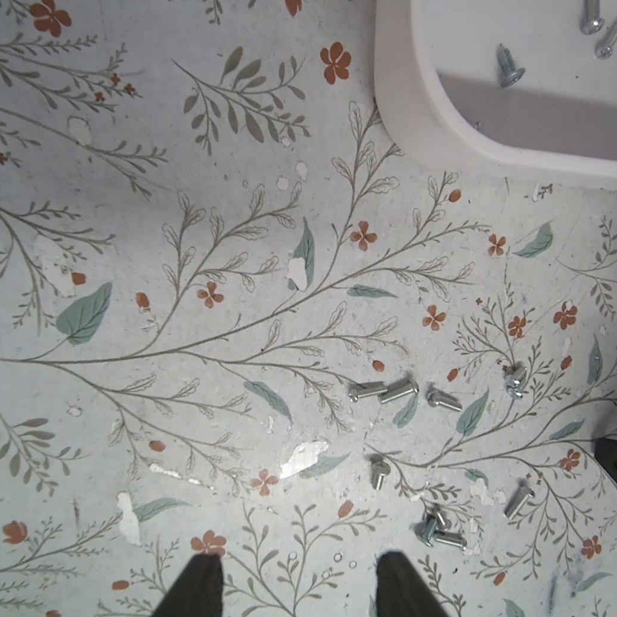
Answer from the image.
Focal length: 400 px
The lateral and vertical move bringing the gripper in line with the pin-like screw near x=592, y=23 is 150 millimetres right and 136 millimetres up.
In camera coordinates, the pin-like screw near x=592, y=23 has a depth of 209 millimetres.
